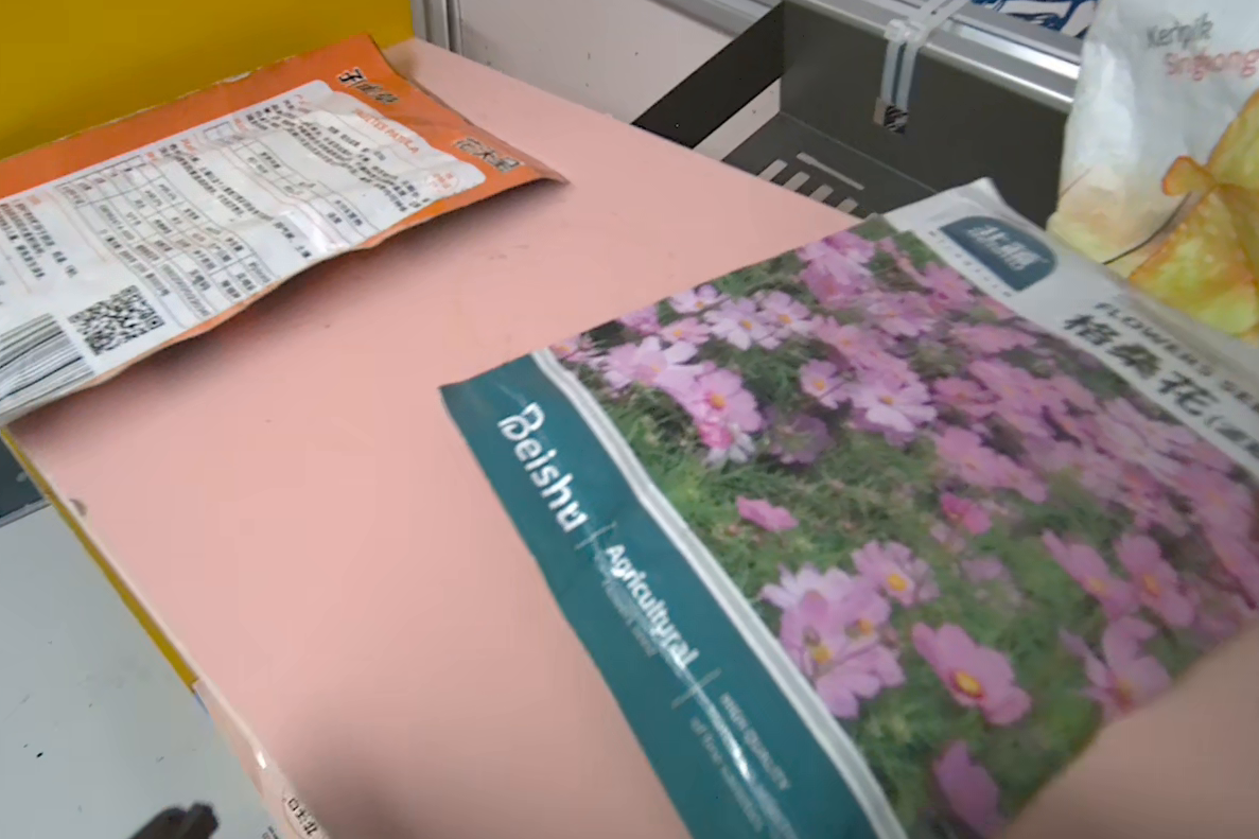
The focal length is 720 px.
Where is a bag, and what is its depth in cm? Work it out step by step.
Location: (901, 492)
Edge pixels: (713, 280), (1100, 724)
Size in pixels = √((1100 - 713)² + (724 - 280)²) = 589 px
Real size ≈ 11.1 cm
Depth = focal length × real size / size in pixels = 720 × 11.1 / 589 = 13.6 cm
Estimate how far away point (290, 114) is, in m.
0.235
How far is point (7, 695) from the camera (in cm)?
53.1
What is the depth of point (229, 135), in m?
0.223
